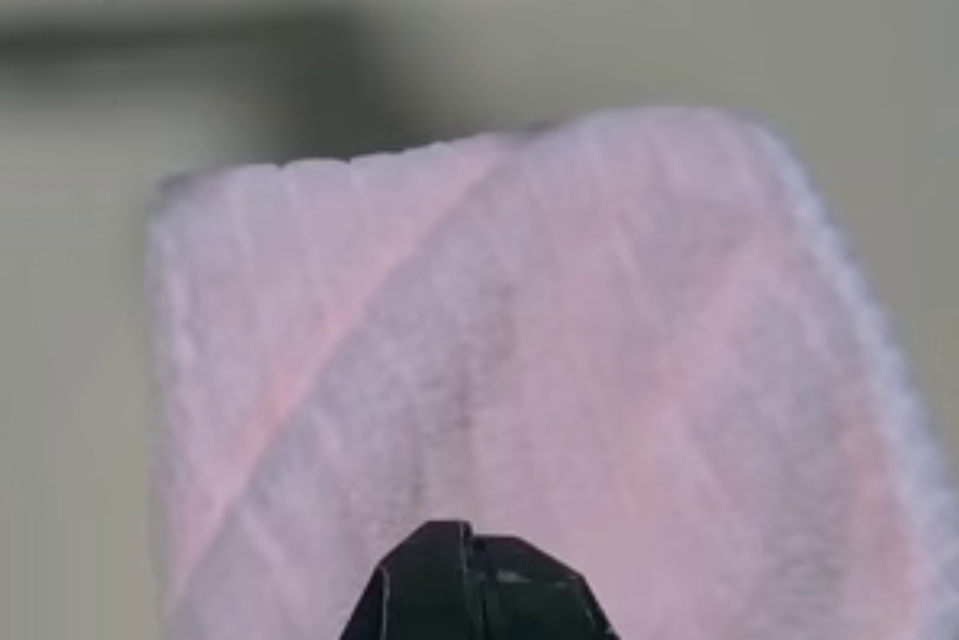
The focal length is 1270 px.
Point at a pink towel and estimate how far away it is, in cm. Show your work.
Pixel: (596, 339)
Opposite edges: (163, 535), (957, 502)
Size in pixels = √((957 − 163)² + (535 − 502)²) = 795 px
True size ≈ 13.2 cm
Depth = focal length × true size / size in pixels = 1270 × 13.2 / 795 = 21.1 cm
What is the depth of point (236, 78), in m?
0.382
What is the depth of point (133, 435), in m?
0.267
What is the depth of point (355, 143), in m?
0.356
